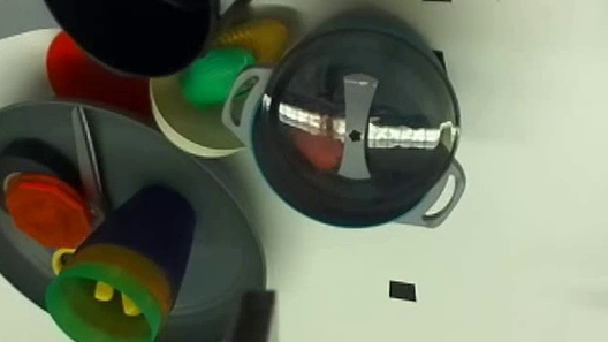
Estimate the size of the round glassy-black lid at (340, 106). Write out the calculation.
True size ≈ 11.3 cm
Opposite edges: (288, 54), (426, 193)
Apparent size = √((426 - 288)² + (193 - 54)²) = 196 px
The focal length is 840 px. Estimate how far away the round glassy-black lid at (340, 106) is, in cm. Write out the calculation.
Depth = focal length · true size / apparent size = 840 · 11.3 / 196 = 48.4 cm
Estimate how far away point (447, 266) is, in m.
0.64
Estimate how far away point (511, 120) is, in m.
0.55
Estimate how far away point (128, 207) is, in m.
0.62
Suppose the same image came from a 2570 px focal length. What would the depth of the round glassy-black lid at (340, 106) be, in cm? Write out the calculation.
Depth = focal length · true size / apparent size = 2570 · 11.3 / 196 = 148.2 cm
